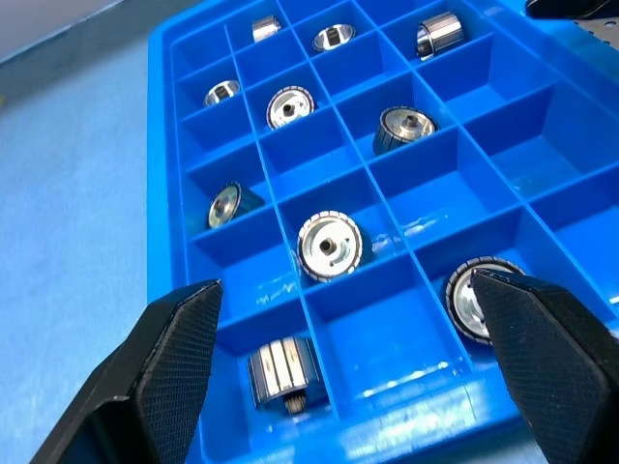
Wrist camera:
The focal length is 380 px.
**How far is pixel (216, 121) from me, looking through this camera, in centimetres? No need to be exact. Answer in JSON.**
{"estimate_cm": 26}

**What depth would a depth sensor at the camera report for pixel (291, 303), in centimetres? No need to be exact. Answer in JSON.**
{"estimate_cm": 17}

**Compute the depth of pixel (390, 315) in camera coordinates. Report lengths in centimetres. No need to be exact. Answer in JSON.**
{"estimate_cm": 18}

**What distance is there between pixel (216, 121) and pixel (34, 411), in centimetres? No need to be exact. Answer in JSON.**
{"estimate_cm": 21}

